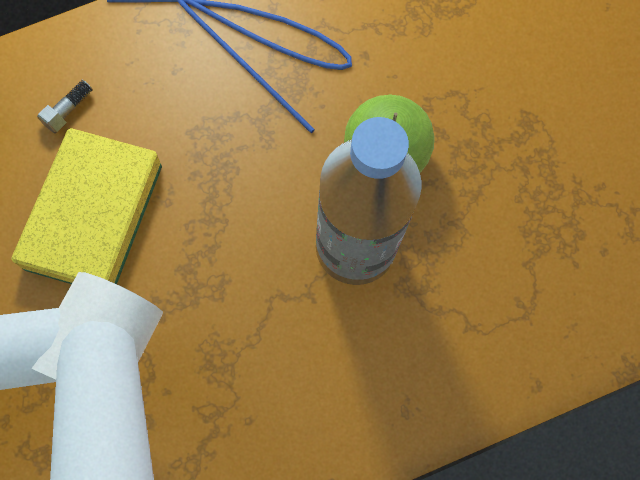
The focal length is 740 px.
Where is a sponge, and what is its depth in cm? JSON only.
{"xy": [88, 209], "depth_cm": 53.3}
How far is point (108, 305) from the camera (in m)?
0.410
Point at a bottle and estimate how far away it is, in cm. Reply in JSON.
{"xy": [366, 202], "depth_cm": 41.5}
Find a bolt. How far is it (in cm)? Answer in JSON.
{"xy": [64, 107], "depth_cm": 57.1}
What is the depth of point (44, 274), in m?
0.533
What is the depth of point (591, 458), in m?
0.501
